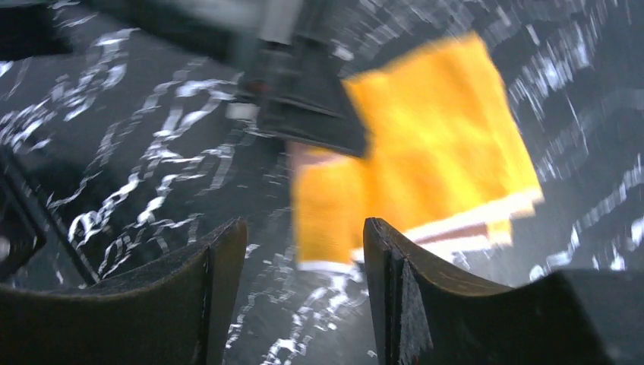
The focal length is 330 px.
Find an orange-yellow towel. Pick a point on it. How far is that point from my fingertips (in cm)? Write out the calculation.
Where the fingertips would meet: at (304, 224), depth ≈ 14.9 cm
Orange-yellow towel: at (443, 178), depth ≈ 23.3 cm
Forward = object depth − fingertip depth = 23.3 − 14.9 = 8.4 cm
Right of the fingertips ≈ 9.4 cm
Down from the fingertips ≈ -2.3 cm
Distance = √(forward² + right² + down²) = √(8.4² + 9.4² + (-2.3)²) = 12.8 cm
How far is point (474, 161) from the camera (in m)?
0.228
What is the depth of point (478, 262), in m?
0.239
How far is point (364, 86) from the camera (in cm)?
25.7
